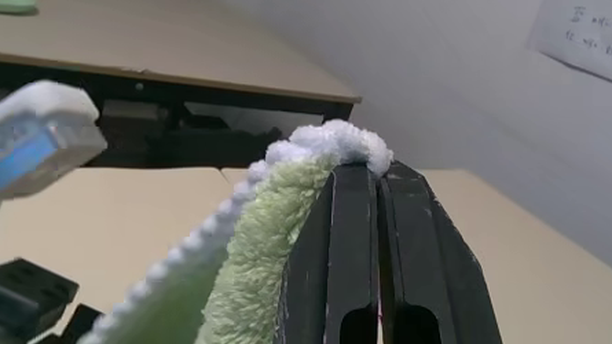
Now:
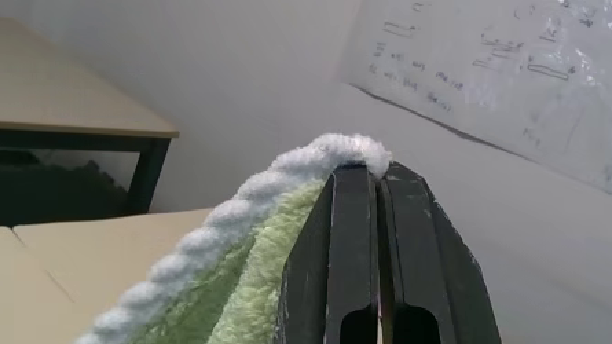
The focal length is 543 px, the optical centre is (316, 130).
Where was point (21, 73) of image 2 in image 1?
[220, 40]
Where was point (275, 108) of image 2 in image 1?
[457, 78]
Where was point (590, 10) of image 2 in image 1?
out of view
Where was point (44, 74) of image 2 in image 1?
[239, 42]
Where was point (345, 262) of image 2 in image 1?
on the gripper
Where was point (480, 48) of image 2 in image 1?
out of view
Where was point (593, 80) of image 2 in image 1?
out of view
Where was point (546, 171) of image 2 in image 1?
out of view
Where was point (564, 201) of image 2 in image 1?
out of view
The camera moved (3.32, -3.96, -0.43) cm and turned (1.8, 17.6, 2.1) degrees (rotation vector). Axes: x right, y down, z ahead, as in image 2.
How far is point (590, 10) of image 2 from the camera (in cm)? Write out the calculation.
Match in image 1: out of view, so can't triangulate
Depth by eye: about 117.0 cm
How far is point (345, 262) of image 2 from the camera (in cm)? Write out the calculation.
Match in image 1: it moves with the camera, so can't triangulate
Depth by eye: about 8.9 cm
